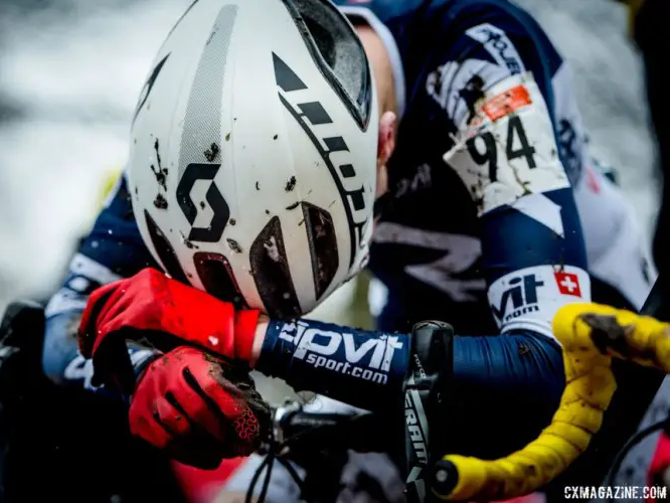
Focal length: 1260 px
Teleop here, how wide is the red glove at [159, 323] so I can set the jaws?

The real width of the red glove at [159, 323] is roughly 3.6 in.

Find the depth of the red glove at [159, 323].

The estimated depth of the red glove at [159, 323] from the camera is 37.0 in.

